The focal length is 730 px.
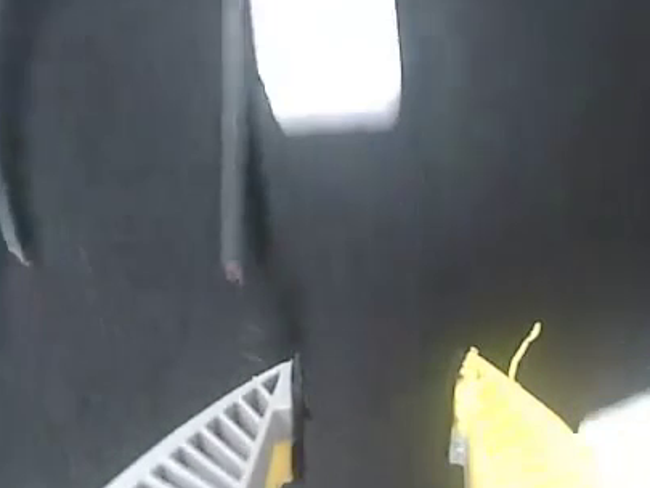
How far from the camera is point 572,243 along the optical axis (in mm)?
178

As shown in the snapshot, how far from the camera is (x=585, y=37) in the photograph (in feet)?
0.600

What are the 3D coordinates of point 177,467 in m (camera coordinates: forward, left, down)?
(0.094, 0.019, 0.029)

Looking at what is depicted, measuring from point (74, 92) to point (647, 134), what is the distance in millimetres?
140

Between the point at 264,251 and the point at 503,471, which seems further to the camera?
the point at 264,251

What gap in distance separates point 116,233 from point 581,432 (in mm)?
121

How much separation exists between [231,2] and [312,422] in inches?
4.02

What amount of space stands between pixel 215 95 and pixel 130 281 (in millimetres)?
49

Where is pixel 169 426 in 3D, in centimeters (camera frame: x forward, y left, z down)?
(17.4, 3.7, 4.3)

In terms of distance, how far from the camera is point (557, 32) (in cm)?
18.3

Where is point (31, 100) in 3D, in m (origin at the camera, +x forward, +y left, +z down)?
(0.179, 0.069, -0.033)

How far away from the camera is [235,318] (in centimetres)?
17.5

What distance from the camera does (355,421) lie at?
0.568 ft

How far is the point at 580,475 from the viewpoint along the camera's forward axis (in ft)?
0.303

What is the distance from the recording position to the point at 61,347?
0.176m

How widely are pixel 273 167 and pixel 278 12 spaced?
0.122ft

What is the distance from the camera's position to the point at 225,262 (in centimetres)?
17.6

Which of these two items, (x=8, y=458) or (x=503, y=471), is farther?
(x=8, y=458)

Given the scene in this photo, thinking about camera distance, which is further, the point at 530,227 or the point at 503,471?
the point at 530,227

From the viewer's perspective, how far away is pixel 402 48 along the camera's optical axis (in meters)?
0.180
